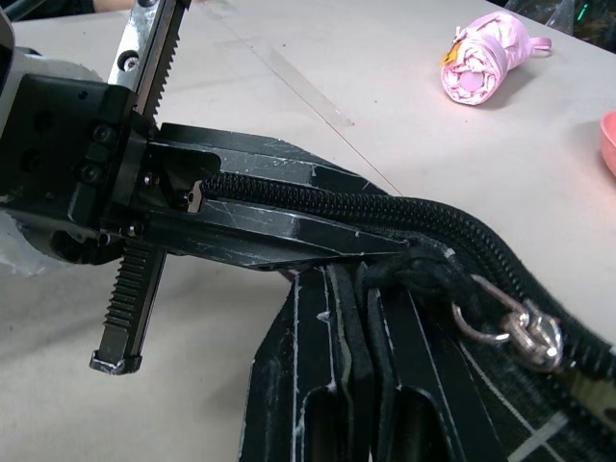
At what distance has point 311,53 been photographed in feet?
1.392

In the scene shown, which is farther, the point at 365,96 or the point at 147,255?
the point at 365,96

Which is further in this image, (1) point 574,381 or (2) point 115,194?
(2) point 115,194

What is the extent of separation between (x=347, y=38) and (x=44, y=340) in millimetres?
435

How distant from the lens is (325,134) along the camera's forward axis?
1.028 feet

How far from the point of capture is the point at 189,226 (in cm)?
9.3

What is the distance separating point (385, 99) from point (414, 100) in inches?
1.10

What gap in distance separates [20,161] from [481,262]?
0.107m

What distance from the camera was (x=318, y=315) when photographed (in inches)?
2.56

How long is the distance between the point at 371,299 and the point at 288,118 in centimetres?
28.2

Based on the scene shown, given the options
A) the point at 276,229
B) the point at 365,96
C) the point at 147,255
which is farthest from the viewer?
the point at 365,96

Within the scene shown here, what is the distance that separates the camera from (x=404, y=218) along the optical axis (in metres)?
0.080

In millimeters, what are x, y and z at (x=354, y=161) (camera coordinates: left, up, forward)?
(-40, 52, 290)

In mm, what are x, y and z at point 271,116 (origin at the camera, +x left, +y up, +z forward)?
(27, 98, 329)

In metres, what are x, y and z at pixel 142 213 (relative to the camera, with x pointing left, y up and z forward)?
(0.041, 0.004, 0.097)

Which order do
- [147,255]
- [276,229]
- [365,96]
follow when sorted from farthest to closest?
[365,96] > [147,255] > [276,229]

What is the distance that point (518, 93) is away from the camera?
37.4cm

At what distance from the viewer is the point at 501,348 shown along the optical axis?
0.070 m

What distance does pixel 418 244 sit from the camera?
3.07 inches

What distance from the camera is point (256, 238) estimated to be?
8.6cm

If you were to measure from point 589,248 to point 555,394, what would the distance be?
22.0 centimetres

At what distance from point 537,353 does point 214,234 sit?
71 millimetres

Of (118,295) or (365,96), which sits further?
(365,96)
